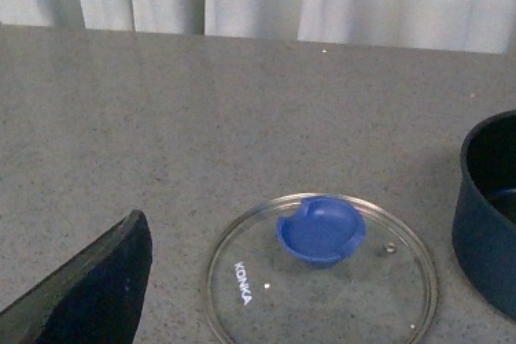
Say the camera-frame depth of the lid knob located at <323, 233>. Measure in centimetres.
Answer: 37.5
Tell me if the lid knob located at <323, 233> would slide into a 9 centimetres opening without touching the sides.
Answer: yes
